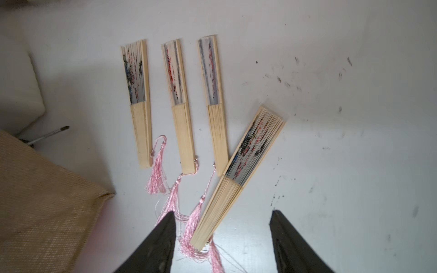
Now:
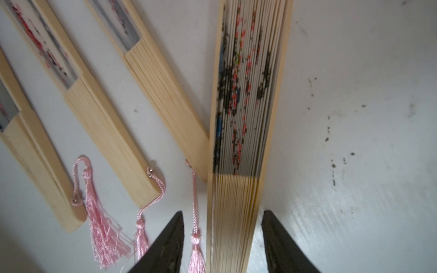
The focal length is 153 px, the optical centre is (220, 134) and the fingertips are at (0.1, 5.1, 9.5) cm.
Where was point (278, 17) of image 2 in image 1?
[274, 130]
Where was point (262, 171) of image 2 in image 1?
[244, 184]
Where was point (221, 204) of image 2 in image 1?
[221, 190]
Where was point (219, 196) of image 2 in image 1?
[222, 186]
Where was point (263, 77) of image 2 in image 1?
[260, 148]
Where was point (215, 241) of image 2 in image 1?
[210, 207]
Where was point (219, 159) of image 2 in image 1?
[229, 170]
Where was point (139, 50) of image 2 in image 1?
[216, 108]
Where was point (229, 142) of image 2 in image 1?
[236, 166]
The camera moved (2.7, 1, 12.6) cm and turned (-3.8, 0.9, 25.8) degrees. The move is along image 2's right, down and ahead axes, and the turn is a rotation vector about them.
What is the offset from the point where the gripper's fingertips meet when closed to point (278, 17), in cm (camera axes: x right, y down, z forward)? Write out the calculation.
Same point in image 1: (274, 130)
Lens distortion: small, but non-square pixels can throw off triangulation
Depth ~ 8.6 cm
Right of the camera ~ 3.2 cm
Down from the camera ~ -6.1 cm
Offset = (right, down, depth) - fingertips = (3.2, -6.1, 8.6) - (0.1, 5.1, 9.5) = (3.1, -11.2, -0.9) cm
Between the fingers? no
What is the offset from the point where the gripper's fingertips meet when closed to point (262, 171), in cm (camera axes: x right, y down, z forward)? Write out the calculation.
Same point in image 1: (244, 184)
Lens distortion: small, but non-square pixels can throw off triangulation
Depth ~ 9.7 cm
Right of the camera = (x - centre x) * depth / focal length = (262 - 220) * 9.7 / 153 = 2.7 cm
Down from the camera = (y - centre y) * depth / focal length = (171 - 134) * 9.7 / 153 = 2.3 cm
Offset = (right, down, depth) - fingertips = (2.7, 2.3, 9.7) - (0.1, 5.1, 9.5) = (2.6, -2.8, 0.2) cm
Between the fingers? no
